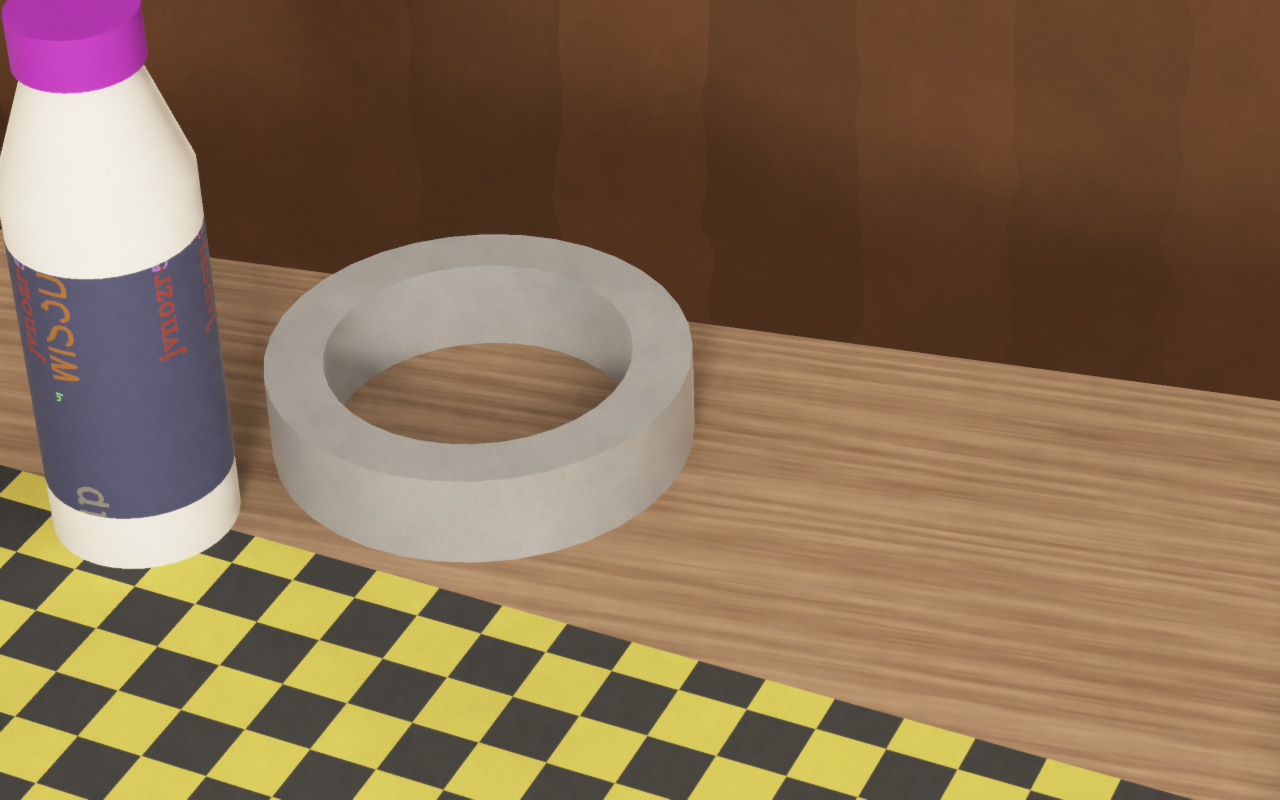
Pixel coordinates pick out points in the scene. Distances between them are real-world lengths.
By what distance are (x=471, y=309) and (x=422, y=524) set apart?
8.9 cm

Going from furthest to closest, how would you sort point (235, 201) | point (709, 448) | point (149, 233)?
point (235, 201) > point (709, 448) > point (149, 233)

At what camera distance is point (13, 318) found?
854mm

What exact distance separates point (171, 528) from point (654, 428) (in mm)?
116

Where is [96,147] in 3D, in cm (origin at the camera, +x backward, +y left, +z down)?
(-70.6, 11.8, -5.5)

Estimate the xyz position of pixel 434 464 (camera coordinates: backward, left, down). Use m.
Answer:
(-0.757, 0.048, 0.015)

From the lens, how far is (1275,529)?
0.77 meters

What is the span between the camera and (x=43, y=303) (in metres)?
0.73

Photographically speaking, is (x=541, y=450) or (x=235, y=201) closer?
(x=541, y=450)

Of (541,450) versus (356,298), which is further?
(356,298)

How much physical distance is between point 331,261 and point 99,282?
1.478ft

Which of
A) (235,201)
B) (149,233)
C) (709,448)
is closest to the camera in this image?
(149,233)

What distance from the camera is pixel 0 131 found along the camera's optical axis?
1.18 m

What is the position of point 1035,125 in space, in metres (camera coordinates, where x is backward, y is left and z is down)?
(-1.056, -0.129, -0.089)

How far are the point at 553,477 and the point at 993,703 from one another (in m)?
0.12

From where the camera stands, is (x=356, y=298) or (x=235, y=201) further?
(x=235, y=201)

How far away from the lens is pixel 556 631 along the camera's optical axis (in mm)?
744

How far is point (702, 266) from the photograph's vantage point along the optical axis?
112.5 cm

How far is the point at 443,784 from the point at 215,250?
509 millimetres

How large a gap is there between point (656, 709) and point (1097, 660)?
10.0 cm

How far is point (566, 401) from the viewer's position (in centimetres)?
81.7

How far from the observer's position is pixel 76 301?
72.2 centimetres

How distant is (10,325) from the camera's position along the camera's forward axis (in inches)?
33.53
